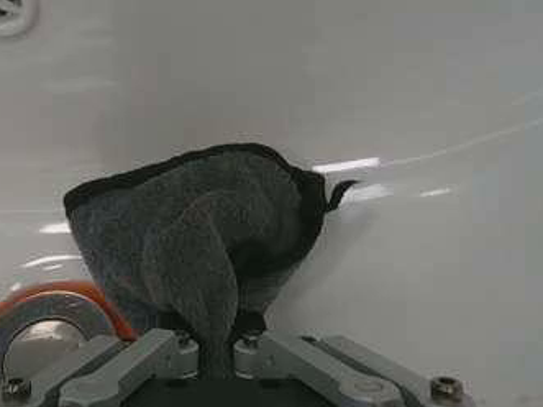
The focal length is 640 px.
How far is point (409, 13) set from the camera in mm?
209

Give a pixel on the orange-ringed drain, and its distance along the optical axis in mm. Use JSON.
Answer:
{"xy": [40, 345], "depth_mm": 241}

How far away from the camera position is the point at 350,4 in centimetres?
20.9

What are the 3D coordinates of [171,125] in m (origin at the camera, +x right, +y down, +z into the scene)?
(-0.038, -0.030, 0.240)

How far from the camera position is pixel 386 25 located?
0.212 m

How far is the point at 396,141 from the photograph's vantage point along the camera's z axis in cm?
23.1

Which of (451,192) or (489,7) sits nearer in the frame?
(489,7)

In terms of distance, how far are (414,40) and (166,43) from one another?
82 millimetres

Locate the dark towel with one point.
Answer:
(200,228)

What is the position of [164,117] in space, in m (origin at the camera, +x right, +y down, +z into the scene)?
(-0.040, -0.032, 0.237)

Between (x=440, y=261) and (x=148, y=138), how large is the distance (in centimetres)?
11.4

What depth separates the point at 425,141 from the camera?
9.14 inches

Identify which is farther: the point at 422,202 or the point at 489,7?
the point at 422,202

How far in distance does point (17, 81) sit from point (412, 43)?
140mm

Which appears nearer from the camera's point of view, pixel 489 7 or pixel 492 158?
pixel 489 7

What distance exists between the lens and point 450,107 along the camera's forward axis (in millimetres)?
226

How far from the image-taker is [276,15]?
0.695ft

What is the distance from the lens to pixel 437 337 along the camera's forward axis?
219mm
